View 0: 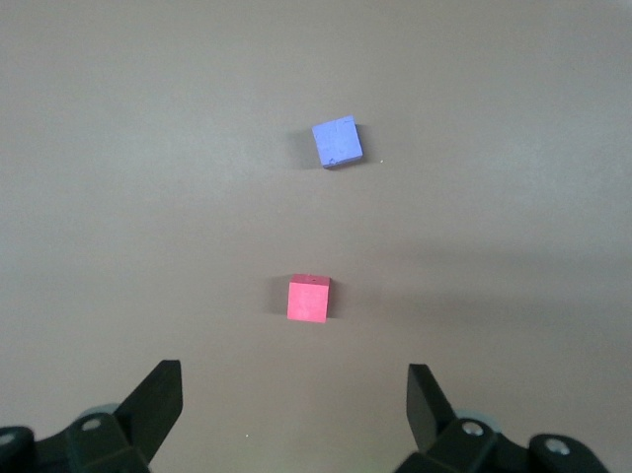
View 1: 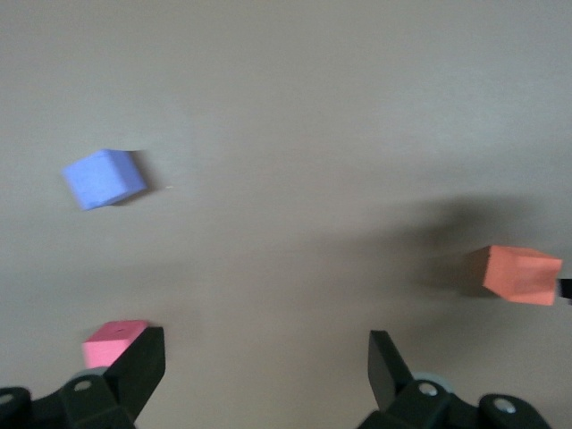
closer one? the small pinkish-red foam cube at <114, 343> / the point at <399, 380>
The point at <399, 380>

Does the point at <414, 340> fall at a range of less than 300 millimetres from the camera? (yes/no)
No

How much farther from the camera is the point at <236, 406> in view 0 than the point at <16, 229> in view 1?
173 millimetres

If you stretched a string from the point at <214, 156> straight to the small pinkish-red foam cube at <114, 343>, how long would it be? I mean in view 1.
Roughly 287 millimetres

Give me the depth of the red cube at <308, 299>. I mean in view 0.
Roughly 583 millimetres

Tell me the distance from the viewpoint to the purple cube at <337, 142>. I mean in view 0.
Roughly 551 millimetres

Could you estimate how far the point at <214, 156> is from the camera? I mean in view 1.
Roughly 482 millimetres

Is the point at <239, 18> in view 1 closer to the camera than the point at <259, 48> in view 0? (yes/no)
Yes

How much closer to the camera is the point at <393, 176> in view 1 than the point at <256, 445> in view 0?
196 millimetres

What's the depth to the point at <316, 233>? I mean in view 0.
Roughly 628 millimetres

